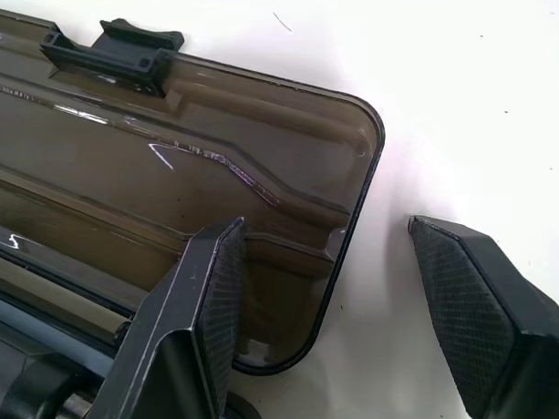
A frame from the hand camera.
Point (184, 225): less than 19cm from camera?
Yes.

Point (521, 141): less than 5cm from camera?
No.

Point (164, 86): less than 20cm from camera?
Yes.

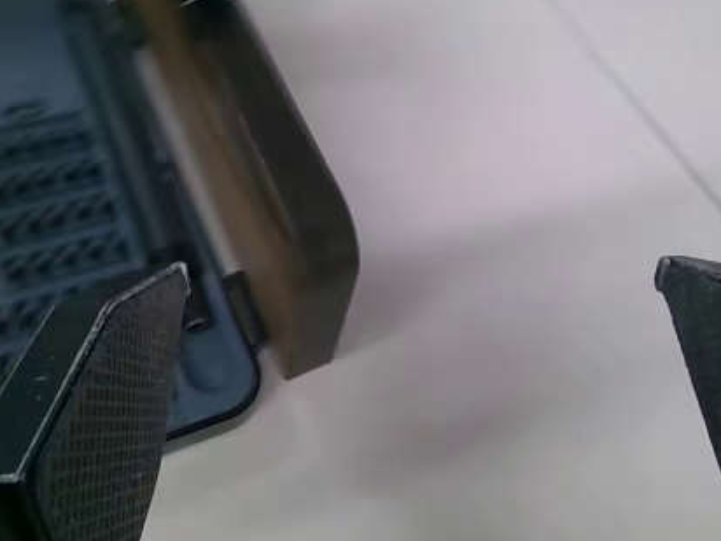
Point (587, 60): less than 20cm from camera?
No.

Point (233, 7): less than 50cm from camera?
Yes.

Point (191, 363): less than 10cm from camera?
No.

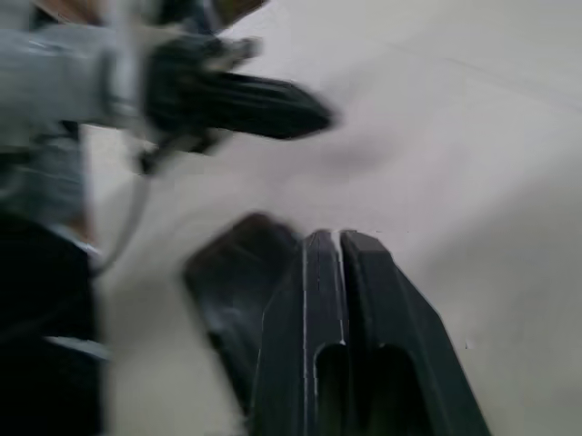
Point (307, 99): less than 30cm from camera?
Yes.

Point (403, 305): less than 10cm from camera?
Yes.

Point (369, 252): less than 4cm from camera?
No.

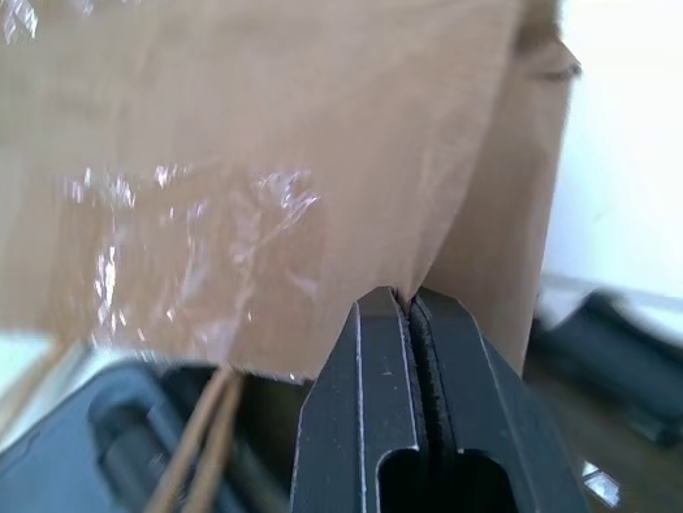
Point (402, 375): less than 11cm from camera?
Yes.

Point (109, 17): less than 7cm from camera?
No.

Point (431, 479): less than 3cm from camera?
No.

